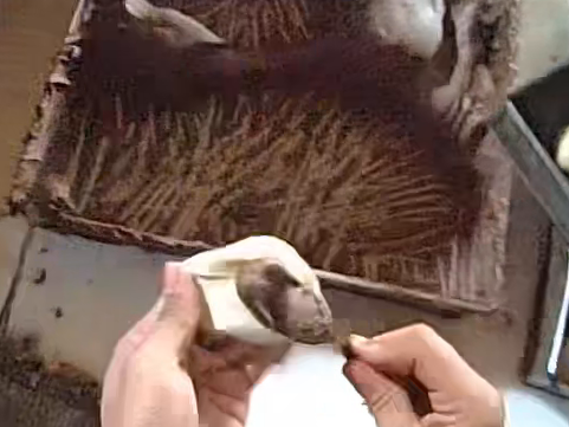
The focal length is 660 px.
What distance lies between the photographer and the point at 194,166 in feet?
2.085

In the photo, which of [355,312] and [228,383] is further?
[355,312]

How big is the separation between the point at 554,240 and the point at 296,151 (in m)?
0.250

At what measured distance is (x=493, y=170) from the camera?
1.930 ft

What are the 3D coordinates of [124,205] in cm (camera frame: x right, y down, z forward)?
(-15.1, -0.8, 61.6)

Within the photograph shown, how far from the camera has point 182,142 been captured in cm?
64.0

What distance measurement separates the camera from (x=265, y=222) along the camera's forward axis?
2.062ft

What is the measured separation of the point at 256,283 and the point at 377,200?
28.5 cm

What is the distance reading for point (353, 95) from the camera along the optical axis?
66.9 cm

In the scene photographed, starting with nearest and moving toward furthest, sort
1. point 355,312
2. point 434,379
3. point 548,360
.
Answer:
1. point 434,379
2. point 548,360
3. point 355,312

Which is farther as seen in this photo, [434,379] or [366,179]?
[366,179]

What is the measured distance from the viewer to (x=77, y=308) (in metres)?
0.598

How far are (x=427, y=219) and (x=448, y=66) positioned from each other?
158mm

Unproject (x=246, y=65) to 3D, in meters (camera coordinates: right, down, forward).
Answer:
(-0.039, -0.153, 0.670)

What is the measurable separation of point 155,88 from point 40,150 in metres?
0.133

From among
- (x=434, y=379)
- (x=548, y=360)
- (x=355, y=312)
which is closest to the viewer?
(x=434, y=379)

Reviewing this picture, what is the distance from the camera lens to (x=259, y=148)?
648mm

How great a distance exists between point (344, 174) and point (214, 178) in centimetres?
12.7

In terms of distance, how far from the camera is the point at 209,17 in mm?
683

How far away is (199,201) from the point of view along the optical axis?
0.626 metres

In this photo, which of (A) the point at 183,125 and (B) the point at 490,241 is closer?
(B) the point at 490,241

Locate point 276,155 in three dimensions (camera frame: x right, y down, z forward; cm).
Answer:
(-0.8, -5.8, 64.7)

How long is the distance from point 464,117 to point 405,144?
2.52 inches
